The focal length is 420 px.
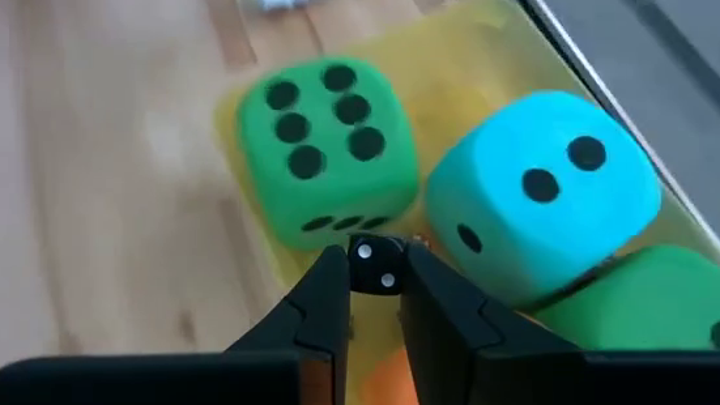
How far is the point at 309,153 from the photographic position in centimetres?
19.1

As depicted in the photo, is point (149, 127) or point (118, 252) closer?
point (118, 252)

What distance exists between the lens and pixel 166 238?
0.854 ft

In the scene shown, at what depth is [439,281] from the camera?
84mm

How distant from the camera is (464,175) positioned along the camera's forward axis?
19.5 centimetres

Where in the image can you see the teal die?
(540, 196)

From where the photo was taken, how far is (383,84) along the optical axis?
0.205 meters

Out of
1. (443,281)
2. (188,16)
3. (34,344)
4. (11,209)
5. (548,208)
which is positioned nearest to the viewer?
(443,281)

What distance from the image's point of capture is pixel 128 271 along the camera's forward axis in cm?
25.2

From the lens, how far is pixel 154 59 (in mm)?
309

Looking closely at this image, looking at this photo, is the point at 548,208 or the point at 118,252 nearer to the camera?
the point at 548,208

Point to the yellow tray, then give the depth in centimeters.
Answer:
[501,22], 26.2 centimeters

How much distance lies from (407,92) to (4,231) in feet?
0.915

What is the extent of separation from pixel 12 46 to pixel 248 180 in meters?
0.265

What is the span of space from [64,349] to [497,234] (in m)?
0.243

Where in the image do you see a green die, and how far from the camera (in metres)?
(326, 149), 0.192 metres

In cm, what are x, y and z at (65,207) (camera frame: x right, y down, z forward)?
(-19.0, 0.3, 26.6)

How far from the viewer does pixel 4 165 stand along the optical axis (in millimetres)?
276

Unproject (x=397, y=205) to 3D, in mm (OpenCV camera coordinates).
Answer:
(19, 2, 219)

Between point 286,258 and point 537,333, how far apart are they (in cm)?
20.5
